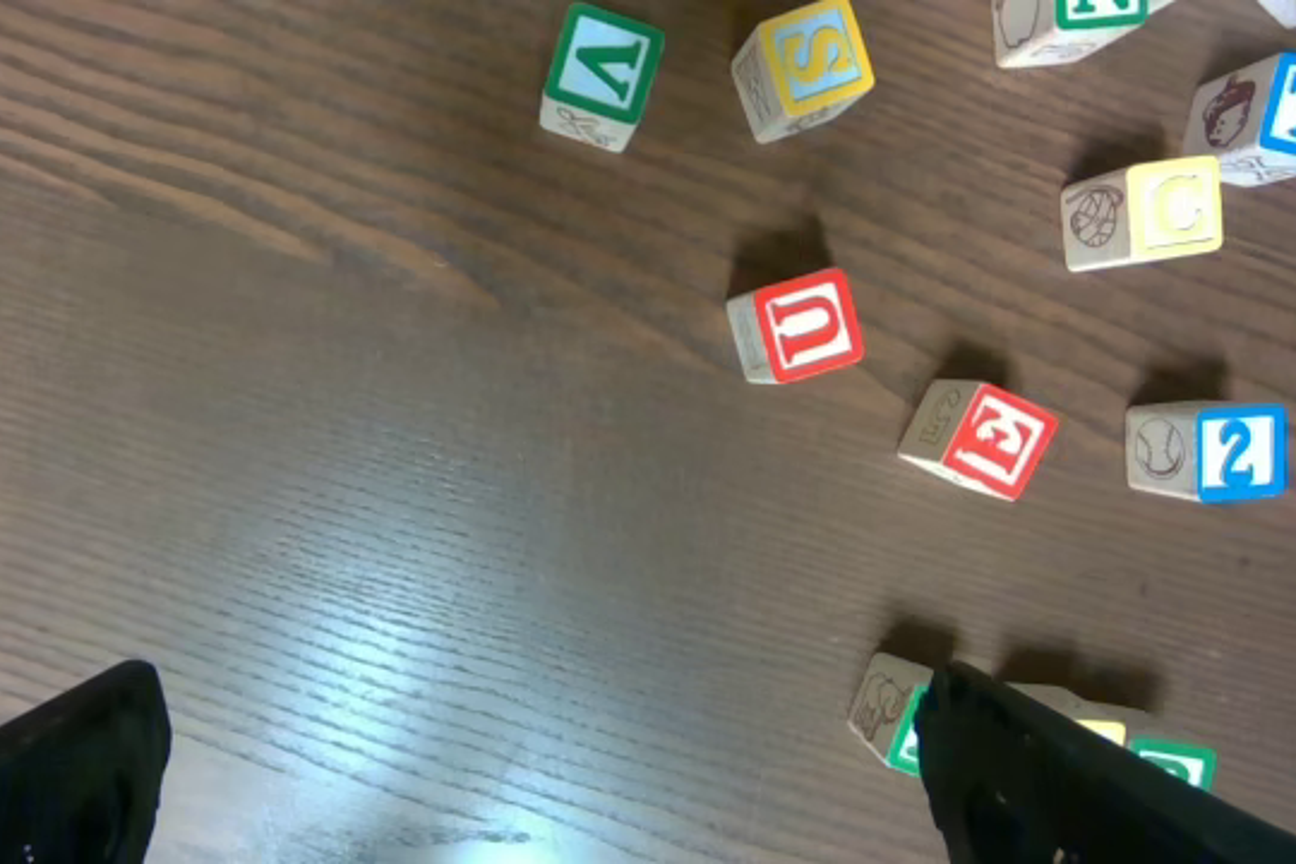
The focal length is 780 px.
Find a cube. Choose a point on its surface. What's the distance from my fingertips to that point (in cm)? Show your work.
Where the fingertips would meet: at (529, 709), depth ≈ 9.5 cm
Cube: at (608, 56), depth ≈ 23.2 cm
Ahead = object depth − fingertip depth = 23.2 − 9.5 = 13.7 cm
Right of the fingertips ≈ 2.2 cm
Down from the fingertips ≈ -14.7 cm
Straight-line distance = √(ahead² + right² + down²) = √(13.7² + 2.2² + (-14.7)²) = 20.2 cm
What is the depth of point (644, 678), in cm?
28.0
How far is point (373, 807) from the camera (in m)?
0.280
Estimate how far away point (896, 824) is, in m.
0.288
